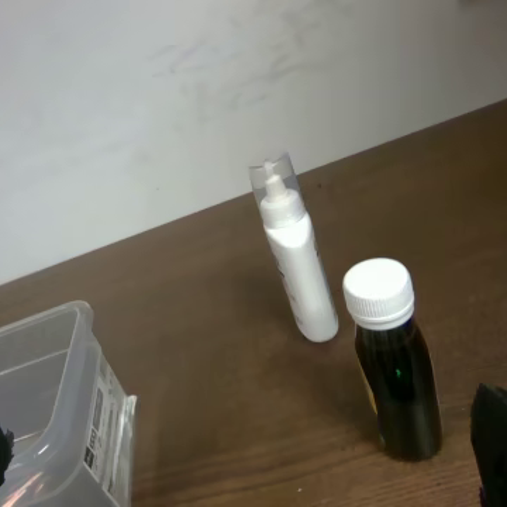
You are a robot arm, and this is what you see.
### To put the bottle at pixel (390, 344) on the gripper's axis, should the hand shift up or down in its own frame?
down

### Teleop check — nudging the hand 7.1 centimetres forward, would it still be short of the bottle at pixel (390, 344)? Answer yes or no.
yes

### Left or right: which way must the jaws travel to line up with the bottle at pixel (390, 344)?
right

